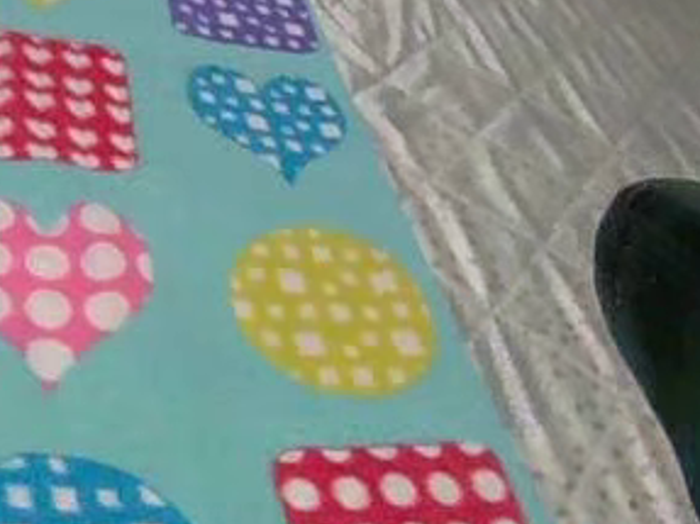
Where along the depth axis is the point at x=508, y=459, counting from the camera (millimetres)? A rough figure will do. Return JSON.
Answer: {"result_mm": 598}
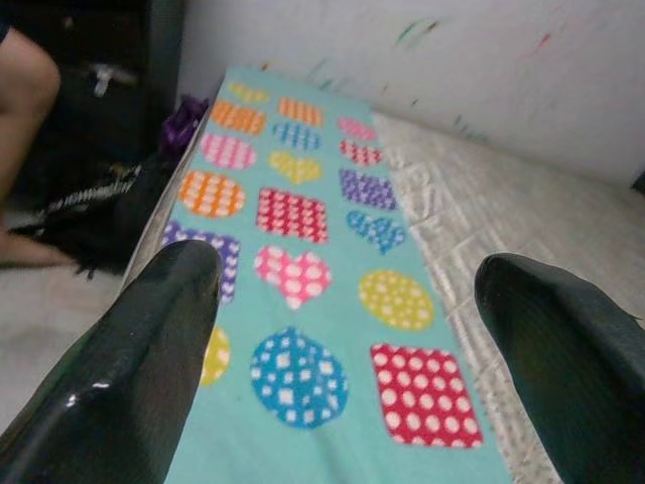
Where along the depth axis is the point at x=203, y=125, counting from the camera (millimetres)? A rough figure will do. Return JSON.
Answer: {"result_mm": 943}
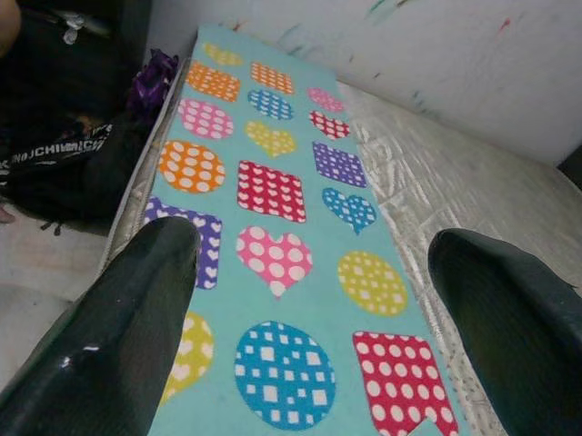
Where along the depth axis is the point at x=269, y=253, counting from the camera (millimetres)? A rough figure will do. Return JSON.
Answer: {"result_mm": 593}
